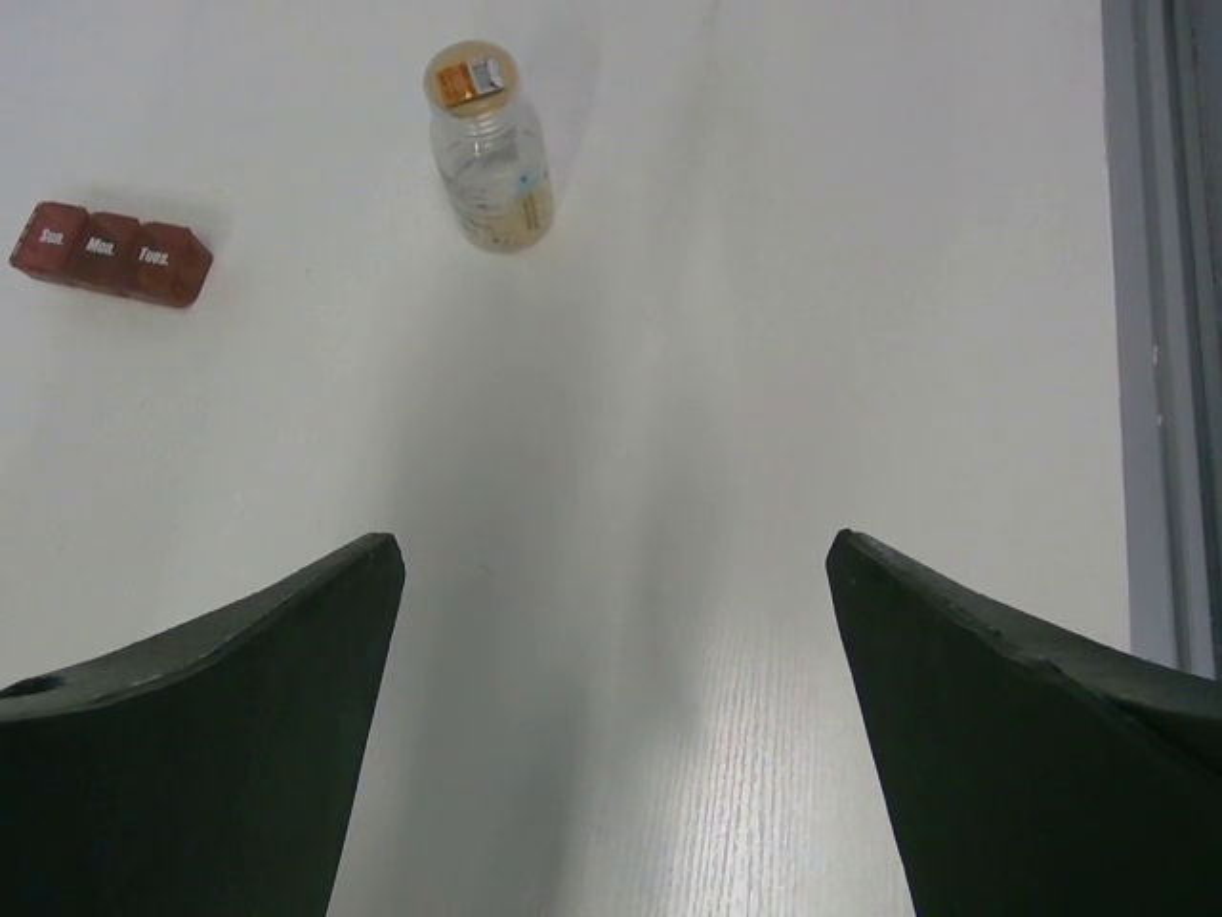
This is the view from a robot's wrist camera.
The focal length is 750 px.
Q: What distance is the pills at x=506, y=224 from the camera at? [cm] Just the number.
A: 36.0
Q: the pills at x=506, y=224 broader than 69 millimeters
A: nope
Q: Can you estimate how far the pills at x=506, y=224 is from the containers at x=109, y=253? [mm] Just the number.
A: 196
